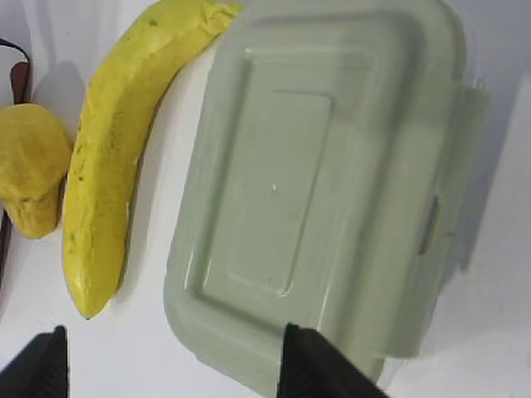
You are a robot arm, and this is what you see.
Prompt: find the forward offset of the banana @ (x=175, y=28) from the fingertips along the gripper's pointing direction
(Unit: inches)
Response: That'd be 9.1 in.

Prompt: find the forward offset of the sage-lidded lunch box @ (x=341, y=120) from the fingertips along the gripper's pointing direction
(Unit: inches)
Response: That'd be 3.8 in.

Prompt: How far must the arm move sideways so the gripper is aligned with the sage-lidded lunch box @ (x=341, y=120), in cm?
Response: About 5.8 cm to the right.

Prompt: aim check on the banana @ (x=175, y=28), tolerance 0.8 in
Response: no

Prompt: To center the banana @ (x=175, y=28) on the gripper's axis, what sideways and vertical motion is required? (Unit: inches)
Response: The gripper should go 0.3 in to the right and 1.8 in up.

